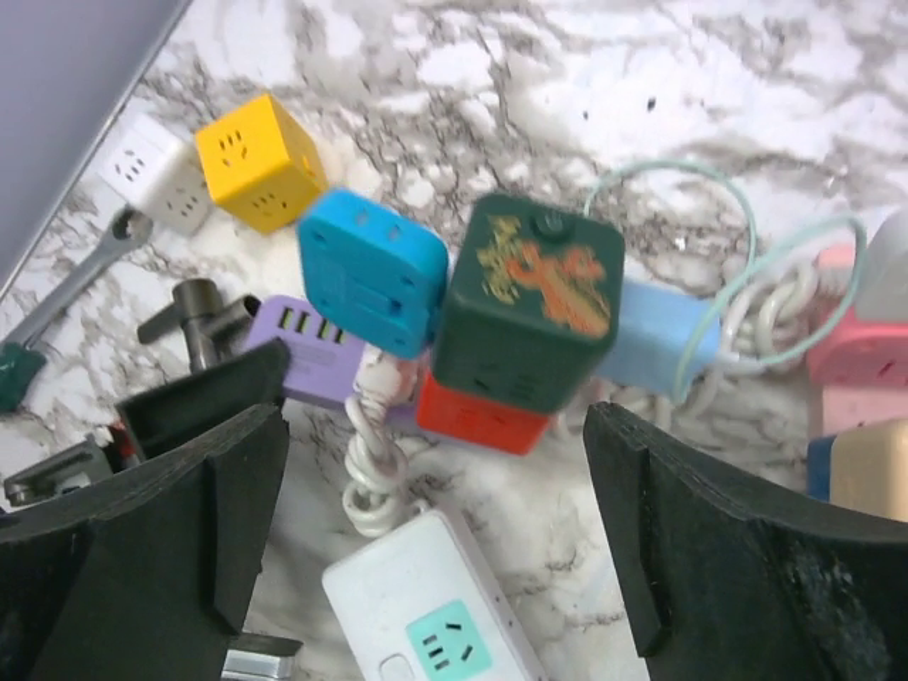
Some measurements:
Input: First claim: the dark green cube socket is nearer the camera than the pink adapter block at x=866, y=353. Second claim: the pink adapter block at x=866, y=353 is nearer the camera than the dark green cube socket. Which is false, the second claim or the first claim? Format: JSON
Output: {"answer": "the second claim"}
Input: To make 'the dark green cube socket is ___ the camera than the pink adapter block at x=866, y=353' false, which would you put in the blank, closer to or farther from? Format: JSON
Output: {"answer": "farther from"}
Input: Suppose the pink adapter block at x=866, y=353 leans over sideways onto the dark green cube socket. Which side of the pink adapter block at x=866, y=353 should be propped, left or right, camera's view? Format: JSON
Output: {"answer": "left"}
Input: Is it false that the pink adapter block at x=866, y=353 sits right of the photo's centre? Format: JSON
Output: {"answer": "no"}
